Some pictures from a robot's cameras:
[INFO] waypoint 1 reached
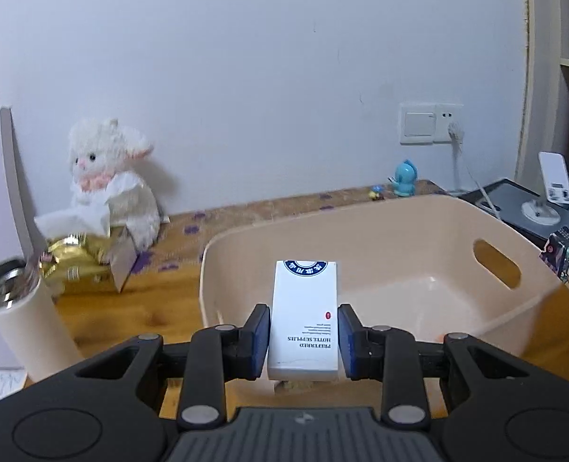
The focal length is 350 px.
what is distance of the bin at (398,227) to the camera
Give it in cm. 39.0 centimetres
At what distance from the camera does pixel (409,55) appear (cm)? 61.9 centimetres
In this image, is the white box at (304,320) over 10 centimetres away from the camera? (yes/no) yes
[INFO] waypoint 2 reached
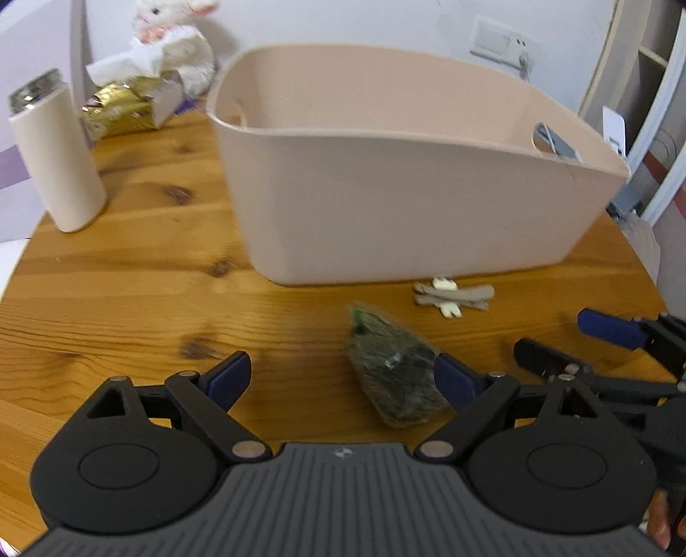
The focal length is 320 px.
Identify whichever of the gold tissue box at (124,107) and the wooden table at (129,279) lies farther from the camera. the gold tissue box
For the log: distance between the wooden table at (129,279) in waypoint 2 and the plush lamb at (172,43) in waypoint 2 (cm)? 37.6 centimetres
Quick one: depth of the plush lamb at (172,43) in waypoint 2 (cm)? 32.2 centimetres
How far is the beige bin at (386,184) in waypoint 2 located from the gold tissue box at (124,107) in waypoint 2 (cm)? 41.1 centimetres
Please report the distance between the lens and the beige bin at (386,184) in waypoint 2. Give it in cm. 13.7 centimetres
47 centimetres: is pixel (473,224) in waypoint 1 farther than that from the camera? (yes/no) no
